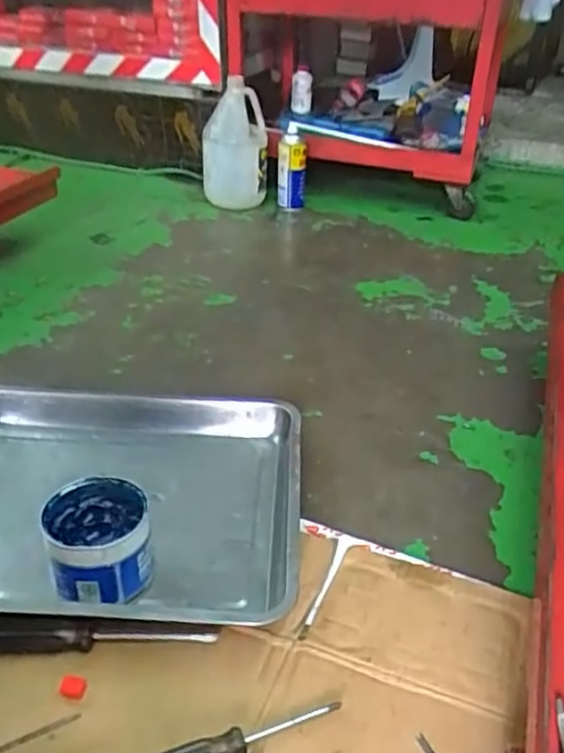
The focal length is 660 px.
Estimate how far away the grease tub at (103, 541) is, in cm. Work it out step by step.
Opposite edges: (96, 476), (96, 603)
Physical span ≈ 12.8 cm
Span in the image = 603 - 476 = 127 px
Depth = focal length · physical span / span in the image = 660 · 12.8 / 127 = 66.5 cm
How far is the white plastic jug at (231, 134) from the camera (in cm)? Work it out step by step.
Opposite edges: (234, 75), (234, 210)
Physical span ≈ 32.6 cm
Span in the image = 210 - 75 = 135 px
Depth = focal length · physical span / span in the image = 660 · 32.6 / 135 = 159.4 cm
